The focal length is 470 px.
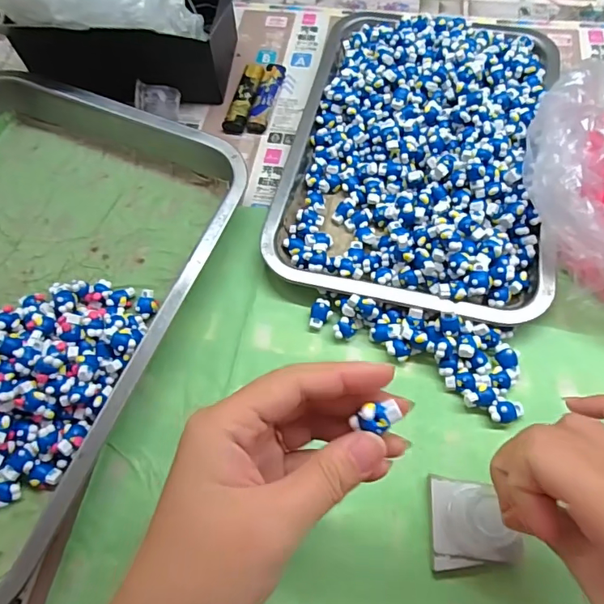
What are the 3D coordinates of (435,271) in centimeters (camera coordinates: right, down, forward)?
(9.6, -2.3, 34.2)

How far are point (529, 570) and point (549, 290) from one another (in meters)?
0.174

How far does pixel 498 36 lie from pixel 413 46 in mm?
86

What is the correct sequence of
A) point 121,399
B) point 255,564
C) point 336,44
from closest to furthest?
point 255,564 → point 121,399 → point 336,44

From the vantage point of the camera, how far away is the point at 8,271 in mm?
369

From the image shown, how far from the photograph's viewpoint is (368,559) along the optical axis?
0.934ft

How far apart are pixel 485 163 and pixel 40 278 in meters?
0.357

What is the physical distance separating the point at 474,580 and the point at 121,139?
40.7cm

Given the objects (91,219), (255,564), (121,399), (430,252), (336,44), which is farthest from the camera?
(336,44)

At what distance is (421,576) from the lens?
0.282m

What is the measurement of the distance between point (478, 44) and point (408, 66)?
70 mm

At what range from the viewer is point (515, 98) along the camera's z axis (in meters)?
0.397

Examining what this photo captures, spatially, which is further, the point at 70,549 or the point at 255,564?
the point at 70,549

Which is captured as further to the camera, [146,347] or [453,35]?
[453,35]

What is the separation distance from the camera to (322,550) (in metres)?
0.284

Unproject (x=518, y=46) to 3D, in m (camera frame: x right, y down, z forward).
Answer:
(0.199, -0.235, 0.427)

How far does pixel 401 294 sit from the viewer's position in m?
0.338

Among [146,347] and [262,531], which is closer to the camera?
[262,531]

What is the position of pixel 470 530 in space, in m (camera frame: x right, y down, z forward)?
(0.096, 0.130, 0.280)

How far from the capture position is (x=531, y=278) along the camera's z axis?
342 mm

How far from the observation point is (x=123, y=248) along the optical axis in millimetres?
383

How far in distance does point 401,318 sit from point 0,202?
341 millimetres

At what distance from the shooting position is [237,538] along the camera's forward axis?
0.567ft
